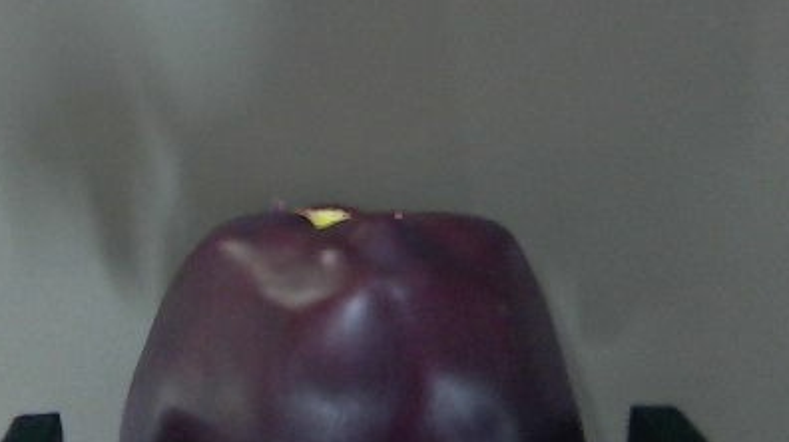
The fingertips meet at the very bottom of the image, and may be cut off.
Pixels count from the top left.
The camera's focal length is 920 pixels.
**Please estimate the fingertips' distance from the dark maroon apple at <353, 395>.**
Straight-line range from the fingertips to the dark maroon apple at <353, 395>: 0.8 in.

